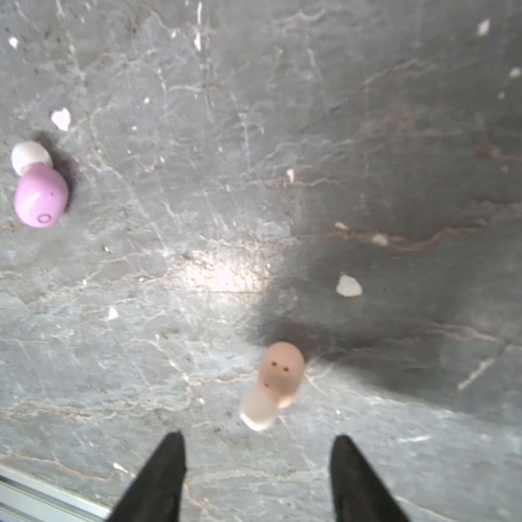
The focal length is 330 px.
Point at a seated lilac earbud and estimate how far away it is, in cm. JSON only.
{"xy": [42, 193], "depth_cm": 11.4}
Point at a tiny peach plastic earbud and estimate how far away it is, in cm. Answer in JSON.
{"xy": [284, 362], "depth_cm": 11.2}
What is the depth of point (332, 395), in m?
0.120
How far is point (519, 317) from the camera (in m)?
0.092
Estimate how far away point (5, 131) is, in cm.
12.5
